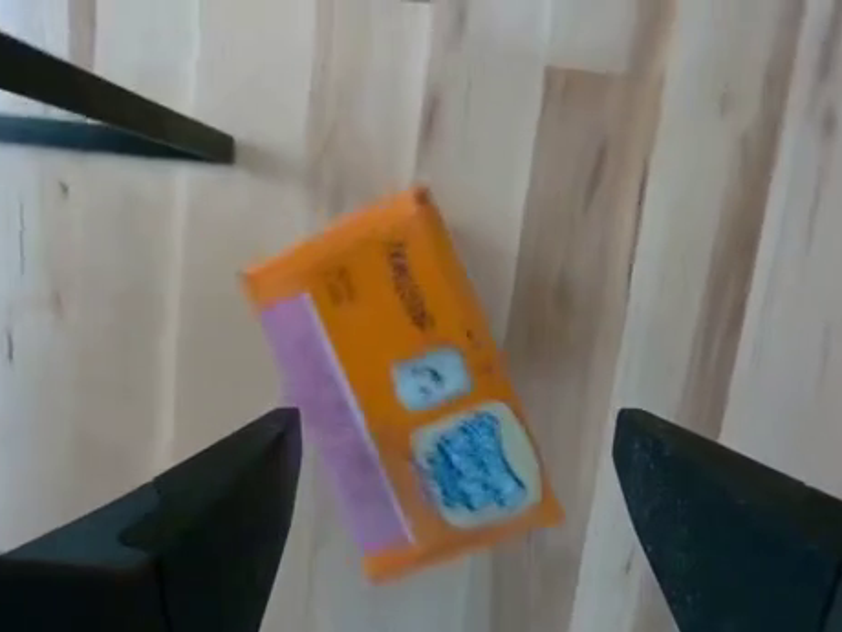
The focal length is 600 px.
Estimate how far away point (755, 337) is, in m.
0.224
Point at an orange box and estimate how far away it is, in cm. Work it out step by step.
Location: (398, 387)
Opposite edges: (331, 228), (468, 550)
Size in pixels = sqrt((468 - 331)^2 + (550 - 228)^2) = 350 px
Actual size: about 6.8 cm
Distance = focal length * actual size / size in pixels = 600 * 6.8 / 350 = 11.7 cm
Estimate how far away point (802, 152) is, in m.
0.214
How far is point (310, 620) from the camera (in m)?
0.259
